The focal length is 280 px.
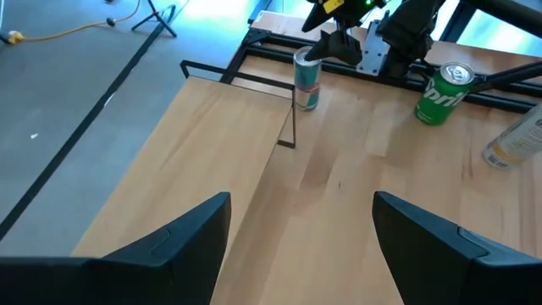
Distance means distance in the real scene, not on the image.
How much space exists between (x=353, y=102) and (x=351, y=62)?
206 mm

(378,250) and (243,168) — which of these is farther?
(378,250)

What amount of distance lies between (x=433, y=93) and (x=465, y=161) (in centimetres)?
14.9

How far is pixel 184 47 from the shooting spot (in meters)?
2.02

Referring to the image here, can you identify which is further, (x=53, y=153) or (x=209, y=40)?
(x=209, y=40)

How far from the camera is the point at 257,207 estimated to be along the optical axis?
51.7cm

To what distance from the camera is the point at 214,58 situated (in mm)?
1952

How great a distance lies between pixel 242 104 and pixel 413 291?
1.316 feet

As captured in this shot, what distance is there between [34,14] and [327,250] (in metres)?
3.17

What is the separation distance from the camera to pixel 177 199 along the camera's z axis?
0.38 meters

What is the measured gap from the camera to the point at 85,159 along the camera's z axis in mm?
1589

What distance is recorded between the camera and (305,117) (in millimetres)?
607

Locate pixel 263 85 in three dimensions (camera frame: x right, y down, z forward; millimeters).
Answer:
(-24, -170, 667)

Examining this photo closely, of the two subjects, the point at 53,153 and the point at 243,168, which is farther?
the point at 53,153

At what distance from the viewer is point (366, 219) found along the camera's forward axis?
491mm

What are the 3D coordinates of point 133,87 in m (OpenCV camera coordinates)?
(-0.954, -0.460, 1.855)

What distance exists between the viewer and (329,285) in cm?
44.5

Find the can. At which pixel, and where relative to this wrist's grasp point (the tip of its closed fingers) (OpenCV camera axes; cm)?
(306, 80), offset (5.4, -16.2, 41.6)
